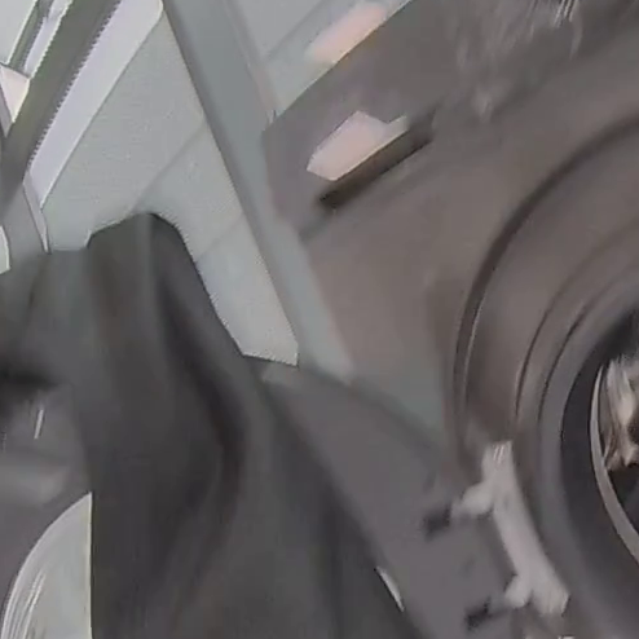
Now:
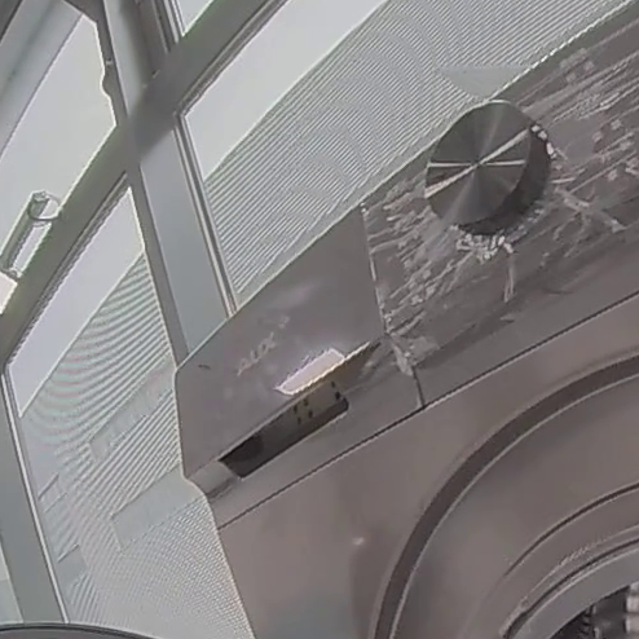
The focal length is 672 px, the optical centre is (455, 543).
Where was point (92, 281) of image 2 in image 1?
[105, 69]
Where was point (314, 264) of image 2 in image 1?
[397, 26]
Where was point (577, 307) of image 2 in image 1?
[632, 59]
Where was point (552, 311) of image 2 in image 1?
[612, 62]
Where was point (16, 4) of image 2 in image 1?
out of view
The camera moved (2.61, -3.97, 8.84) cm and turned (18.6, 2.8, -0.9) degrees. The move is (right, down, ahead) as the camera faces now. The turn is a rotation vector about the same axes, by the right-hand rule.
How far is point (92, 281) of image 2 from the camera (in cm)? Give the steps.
Match in image 1: (105, 69)
Lens distortion: too large to triangulate
Depth ≈ 189.6 cm
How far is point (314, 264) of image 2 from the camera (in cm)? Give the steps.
Match in image 1: (397, 26)
Lens distortion: too large to triangulate
Depth ≈ 35.4 cm
